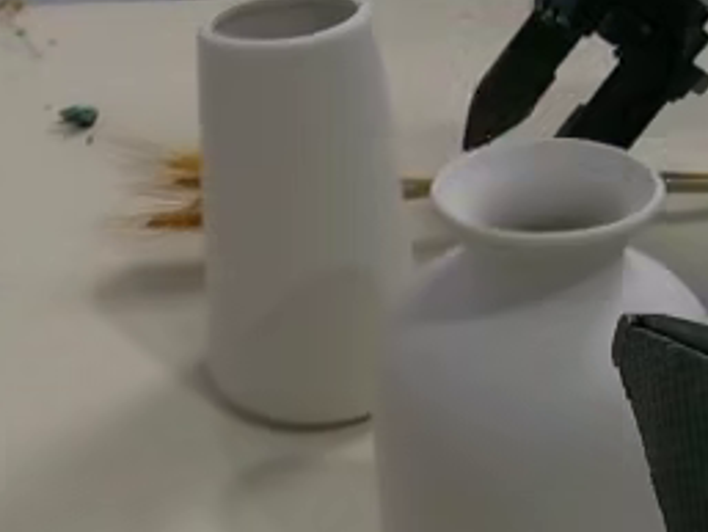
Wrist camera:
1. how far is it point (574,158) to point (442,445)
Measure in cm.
6.7
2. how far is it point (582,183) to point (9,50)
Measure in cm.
65.0
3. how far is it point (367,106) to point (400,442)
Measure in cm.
12.5
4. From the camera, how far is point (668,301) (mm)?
221
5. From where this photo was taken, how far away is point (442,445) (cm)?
23.0
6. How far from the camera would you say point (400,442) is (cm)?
24.0
